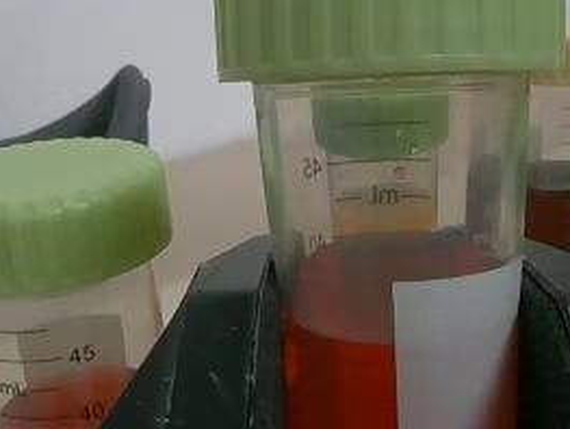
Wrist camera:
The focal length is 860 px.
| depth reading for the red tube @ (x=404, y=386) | 7.4 cm |
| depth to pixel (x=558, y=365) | 7.0 cm |
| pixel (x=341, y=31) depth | 6.6 cm |
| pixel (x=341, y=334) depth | 7.6 cm |
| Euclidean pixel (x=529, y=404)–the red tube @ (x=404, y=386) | 1.3 cm |
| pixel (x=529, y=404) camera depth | 7.7 cm |
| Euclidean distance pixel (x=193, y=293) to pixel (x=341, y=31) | 3.0 cm |
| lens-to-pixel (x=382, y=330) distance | 7.3 cm |
